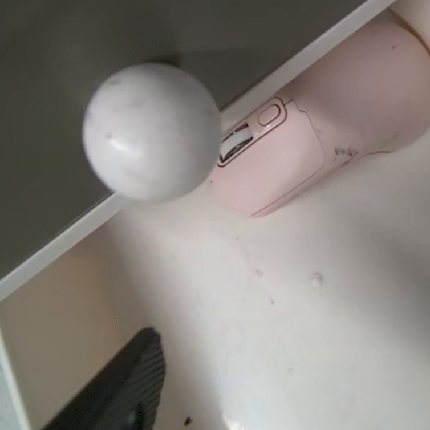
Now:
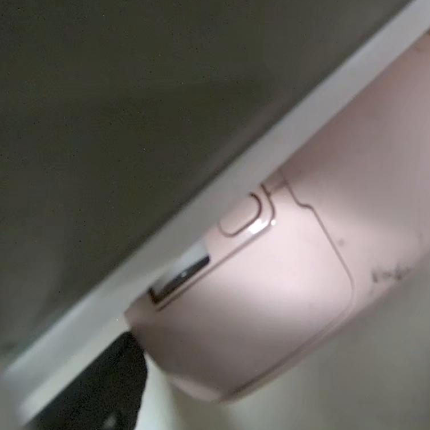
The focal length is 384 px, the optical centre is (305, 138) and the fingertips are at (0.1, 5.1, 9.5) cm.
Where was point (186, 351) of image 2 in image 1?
[233, 189]
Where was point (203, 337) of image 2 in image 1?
[242, 180]
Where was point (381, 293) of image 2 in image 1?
[341, 162]
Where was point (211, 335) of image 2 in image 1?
[246, 178]
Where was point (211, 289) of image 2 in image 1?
[250, 154]
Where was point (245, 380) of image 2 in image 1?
[262, 206]
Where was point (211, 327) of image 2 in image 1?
[247, 174]
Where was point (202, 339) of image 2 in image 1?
[242, 181]
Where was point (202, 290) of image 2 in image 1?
[246, 154]
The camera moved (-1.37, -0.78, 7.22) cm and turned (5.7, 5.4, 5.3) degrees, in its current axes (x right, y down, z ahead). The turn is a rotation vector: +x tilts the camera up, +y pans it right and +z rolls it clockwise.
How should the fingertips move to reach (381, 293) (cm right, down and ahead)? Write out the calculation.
Match in image 1: (341, 162)
Lens distortion: small
Without the rotation = (341, 162) rotated by (-5.7, -5.4, -5.3) degrees = (309, 199)
Disparity in y = 199 - 293 = -94 px
Pixels from centre = 199 - 138 = 61 px
Depth = (focal length * move down - pixels from centre * move ahead) / disparity = (384 * (-0.78) - 61 * 7.22) / (-94) = (-299.52 - 440.42) / (-94) = -739.94 / (-94) = 7.9 cm
Right of the camera ≈ 1.6 cm
Down from the camera ≈ 3.0 cm
From the fingertips = (right, down, depth) - fingertips = (1.6, 3.0, 7.9) - (0.1, 5.1, 9.5) = (1.5, -2.1, -1.6) cm
Would closing now pinch that exact spot? no
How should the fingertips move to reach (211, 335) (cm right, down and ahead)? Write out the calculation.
Match in image 1: (246, 178)
Lens distortion: small
Without the rotation = (246, 178) rotated by (-5.7, -5.4, -5.3) degrees = (213, 225)
Disparity in y = 225 - 335 = -110 px
Pixels from centre = 225 - 138 = 87 px
Depth = (focal length * move down - pixels from centre * move ahead) / disparity = (384 * (-0.78) - 87 * 7.22) / (-110) = (-299.52 - 628.14) / (-110) = -927.66 / (-110) = 8.4 cm
Right of the camera ≈ -2.1 cm
Down from the camera ≈ 4.0 cm
From the fingertips = (right, down, depth) - fingertips = (-2.1, 4.0, 8.4) - (0.1, 5.1, 9.5) = (-2.2, -1.1, -1.1) cm
Would closing now pinch that exact spot? maybe
